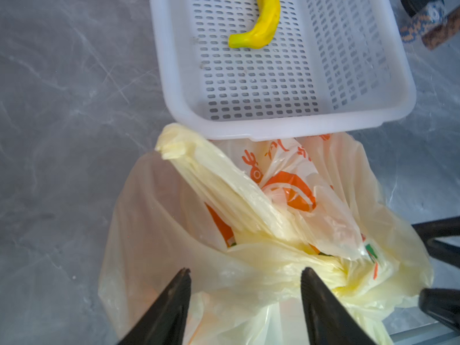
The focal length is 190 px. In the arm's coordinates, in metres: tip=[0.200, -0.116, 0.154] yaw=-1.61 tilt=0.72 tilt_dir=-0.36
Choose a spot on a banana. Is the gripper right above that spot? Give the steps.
Banana: at (256, 38)
Where the gripper would land: (237, 271)
Offset right in the image ≈ 0.048 m
Offset up in the image ≈ 0.252 m
Image right, in the arm's axes = (cos(yaw), sin(yaw)) = (cos(-1.61), sin(-1.61)) = (-0.039, -0.999)
Image up, in the arm's axes = (-sin(yaw), cos(yaw)) = (0.999, -0.039)
Move = offset right × image right + offset up × image up = 0.048 × (-0.039, -0.999) + 0.252 × (0.999, -0.039) = (0.250, -0.058) m
Target = tip + move = (0.200, -0.116) + (0.250, -0.058) = (0.450, -0.174) m
Distance to move = √(0.250² + (-0.058)²) = 0.257 m
Lined up (within 0.02 m)? 0.257 ≥ 0.02, so no
